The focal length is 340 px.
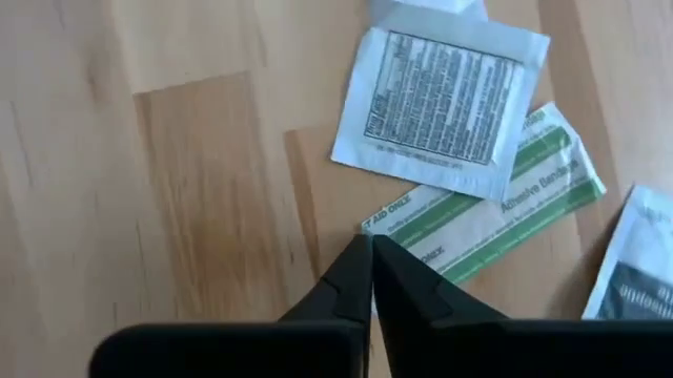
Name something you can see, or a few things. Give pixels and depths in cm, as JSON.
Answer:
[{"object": "green-and-white adhesive bandage wrapper", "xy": [494, 214], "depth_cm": 10.8}, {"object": "square white packet", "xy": [442, 100], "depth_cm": 10.4}]

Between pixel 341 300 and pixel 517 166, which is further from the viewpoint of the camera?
pixel 517 166

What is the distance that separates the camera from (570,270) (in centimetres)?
11.1

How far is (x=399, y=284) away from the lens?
7.2 centimetres

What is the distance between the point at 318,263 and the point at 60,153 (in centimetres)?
8.3

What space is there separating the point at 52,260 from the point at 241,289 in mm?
57

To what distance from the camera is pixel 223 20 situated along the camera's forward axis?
0.10 m

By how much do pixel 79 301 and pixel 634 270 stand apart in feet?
0.57

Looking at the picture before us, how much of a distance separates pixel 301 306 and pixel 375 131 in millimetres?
59

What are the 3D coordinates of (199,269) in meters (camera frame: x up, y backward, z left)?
(-0.025, -0.104, 0.044)

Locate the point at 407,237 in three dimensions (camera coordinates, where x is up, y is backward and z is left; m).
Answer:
(-0.015, -0.107, -0.020)

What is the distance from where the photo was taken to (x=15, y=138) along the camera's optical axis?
3.87 inches

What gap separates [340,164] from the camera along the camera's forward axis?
10.4 centimetres

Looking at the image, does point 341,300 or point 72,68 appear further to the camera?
point 72,68

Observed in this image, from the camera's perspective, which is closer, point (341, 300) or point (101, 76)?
point (341, 300)

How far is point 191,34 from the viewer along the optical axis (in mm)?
99

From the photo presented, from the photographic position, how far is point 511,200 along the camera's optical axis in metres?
0.11

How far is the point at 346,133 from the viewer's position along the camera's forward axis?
10.3cm
